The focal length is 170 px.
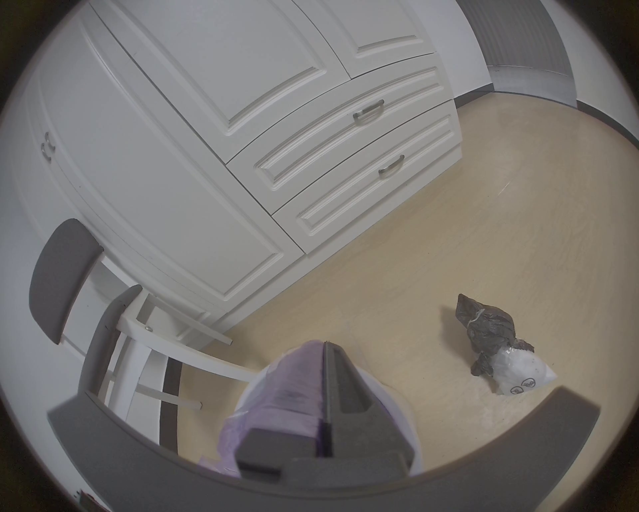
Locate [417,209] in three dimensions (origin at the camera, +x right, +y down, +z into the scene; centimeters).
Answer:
(34.1, -16.5, 54.1)

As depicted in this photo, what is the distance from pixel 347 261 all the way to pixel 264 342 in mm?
403

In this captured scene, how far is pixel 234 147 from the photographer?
1.139 feet

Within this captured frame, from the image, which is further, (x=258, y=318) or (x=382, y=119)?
(x=258, y=318)

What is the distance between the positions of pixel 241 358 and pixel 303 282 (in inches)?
14.72

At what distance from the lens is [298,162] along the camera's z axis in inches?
16.28

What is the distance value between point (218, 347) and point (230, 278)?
392mm

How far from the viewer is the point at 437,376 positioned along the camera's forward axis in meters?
0.25

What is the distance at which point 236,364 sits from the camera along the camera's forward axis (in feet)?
1.78

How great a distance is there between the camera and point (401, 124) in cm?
41.9

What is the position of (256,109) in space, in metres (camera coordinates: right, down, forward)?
(-0.148, -0.345, 0.314)

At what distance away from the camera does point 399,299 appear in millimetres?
400

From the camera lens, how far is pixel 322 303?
1.722ft

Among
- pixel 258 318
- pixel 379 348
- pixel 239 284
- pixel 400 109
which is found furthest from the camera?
pixel 258 318

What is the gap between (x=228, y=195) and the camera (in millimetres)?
406

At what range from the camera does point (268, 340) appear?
1.783 feet

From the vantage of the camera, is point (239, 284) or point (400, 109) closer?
point (400, 109)

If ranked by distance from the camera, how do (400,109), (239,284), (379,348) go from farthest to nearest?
(239,284)
(400,109)
(379,348)

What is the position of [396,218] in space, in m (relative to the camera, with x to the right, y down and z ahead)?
(0.272, -0.136, 0.573)

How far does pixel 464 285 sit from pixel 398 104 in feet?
1.74

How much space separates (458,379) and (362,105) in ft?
2.18

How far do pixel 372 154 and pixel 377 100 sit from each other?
0.526 ft

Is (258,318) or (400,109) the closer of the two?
(400,109)
